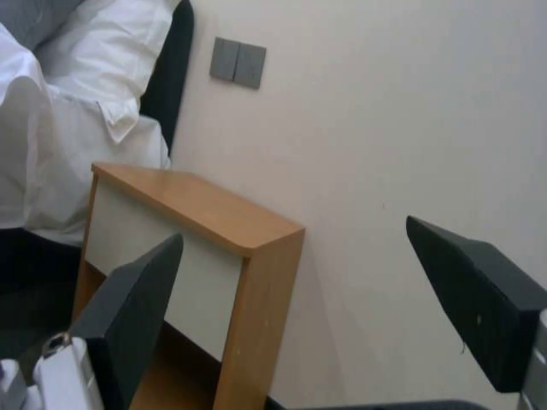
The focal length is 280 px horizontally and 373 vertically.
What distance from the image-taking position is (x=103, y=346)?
0.073 m

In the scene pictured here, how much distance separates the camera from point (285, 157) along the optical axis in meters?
0.771

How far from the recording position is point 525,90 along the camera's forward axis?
0.570 meters

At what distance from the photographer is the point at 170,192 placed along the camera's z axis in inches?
22.51

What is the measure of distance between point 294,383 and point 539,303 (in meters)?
0.790

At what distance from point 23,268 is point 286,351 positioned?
63.5cm

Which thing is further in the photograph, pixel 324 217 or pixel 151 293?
pixel 324 217

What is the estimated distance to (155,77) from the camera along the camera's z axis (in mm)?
840

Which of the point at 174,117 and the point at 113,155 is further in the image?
the point at 174,117

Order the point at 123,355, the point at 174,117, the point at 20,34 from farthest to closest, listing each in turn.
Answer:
the point at 174,117, the point at 20,34, the point at 123,355

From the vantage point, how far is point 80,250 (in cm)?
65.7

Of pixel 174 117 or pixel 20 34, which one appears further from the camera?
pixel 174 117

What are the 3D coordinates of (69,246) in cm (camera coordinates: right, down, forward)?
(-47.3, 6.8, 63.5)

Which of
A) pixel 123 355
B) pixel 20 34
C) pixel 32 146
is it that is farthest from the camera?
pixel 20 34

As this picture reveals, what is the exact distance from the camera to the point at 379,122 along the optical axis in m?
0.679

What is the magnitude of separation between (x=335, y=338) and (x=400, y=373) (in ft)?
0.543

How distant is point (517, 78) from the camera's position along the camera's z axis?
1.888 ft

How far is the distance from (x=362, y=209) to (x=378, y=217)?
0.041 m

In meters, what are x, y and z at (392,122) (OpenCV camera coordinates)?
(0.289, -0.154, 0.668)

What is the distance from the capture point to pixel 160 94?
855mm

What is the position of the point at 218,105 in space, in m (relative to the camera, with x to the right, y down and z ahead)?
(-0.168, -0.234, 0.848)

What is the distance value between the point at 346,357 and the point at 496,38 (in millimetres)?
650
